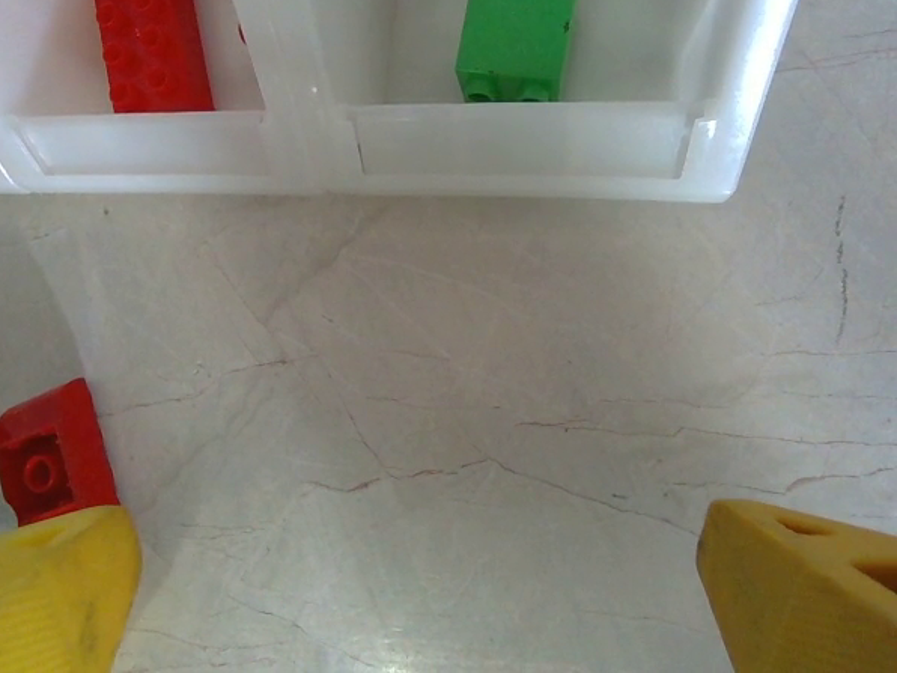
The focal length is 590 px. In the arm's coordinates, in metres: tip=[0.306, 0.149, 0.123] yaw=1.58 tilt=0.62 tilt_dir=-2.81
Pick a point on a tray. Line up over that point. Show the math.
Tray: at (506, 154)
Where the gripper would land: (488, 456)
Error right in the image ~ 0.012 m
Error up in the image ~ 0.088 m
Image right, in the arm's axes = (cos(yaw), sin(yaw)) = (cos(1.58), sin(1.58)) = (-0.009, 1.000)
Image up, in the arm's axes = (-sin(yaw), cos(yaw)) = (-1.000, -0.009)
Move = error right * image right + error up * image up = 0.012 * (-0.009, 1.000) + 0.088 * (-1.000, -0.009) = (-0.088, 0.011) m
Target = tip + move = (0.306, 0.149) + (-0.088, 0.011) = (0.218, 0.160) m
Length of the move = sqrt((-0.088)**2 + 0.011**2) = 0.089 m
Lined up before the move (within 0.02 m)? 0.089 >= 0.02, so no
